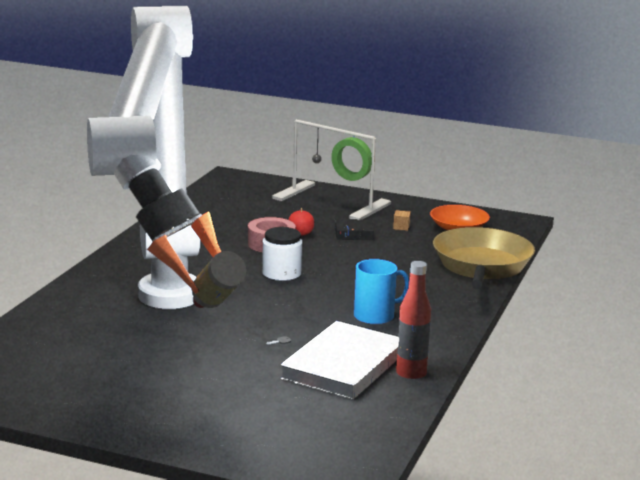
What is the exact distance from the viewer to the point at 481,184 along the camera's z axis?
257.26 inches

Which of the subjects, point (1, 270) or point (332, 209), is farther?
point (1, 270)

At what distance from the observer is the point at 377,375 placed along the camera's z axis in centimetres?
258.5

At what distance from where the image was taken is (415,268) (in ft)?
8.264

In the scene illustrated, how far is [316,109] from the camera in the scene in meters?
7.675

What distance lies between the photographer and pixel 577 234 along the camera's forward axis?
5939 millimetres

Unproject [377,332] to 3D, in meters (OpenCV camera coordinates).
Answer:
(0.117, 0.189, 2.704)

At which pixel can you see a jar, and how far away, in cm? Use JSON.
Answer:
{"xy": [282, 254], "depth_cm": 297.9}

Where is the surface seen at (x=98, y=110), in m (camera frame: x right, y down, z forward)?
(-1.255, -0.734, 7.501)

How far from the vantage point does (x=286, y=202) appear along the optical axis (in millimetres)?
3496

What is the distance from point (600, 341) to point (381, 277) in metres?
2.343

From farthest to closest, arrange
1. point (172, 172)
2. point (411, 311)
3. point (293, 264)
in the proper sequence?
point (293, 264)
point (172, 172)
point (411, 311)

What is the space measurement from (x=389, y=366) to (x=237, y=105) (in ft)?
17.077

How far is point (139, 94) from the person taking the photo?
248.9 cm

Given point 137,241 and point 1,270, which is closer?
point 137,241

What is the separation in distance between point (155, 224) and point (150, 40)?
0.487m

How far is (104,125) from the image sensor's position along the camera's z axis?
2.367m

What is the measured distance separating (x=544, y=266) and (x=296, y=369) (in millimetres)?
3191
